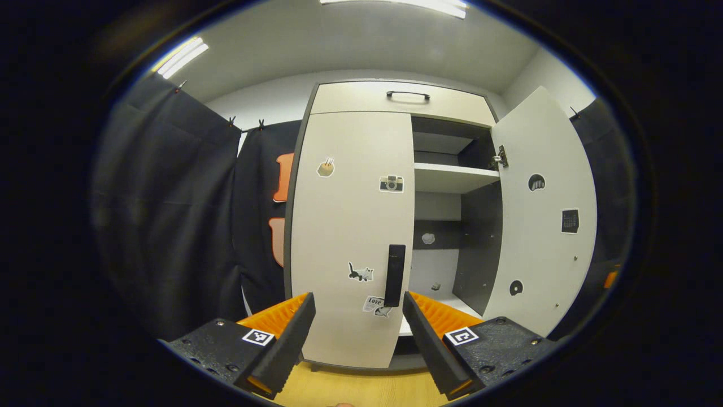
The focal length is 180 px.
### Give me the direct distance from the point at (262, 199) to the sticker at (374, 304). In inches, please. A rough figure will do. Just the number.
40

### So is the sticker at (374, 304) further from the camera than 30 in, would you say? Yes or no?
no

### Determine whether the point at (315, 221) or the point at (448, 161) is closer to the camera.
point at (315, 221)

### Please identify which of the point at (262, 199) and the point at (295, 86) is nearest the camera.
point at (262, 199)

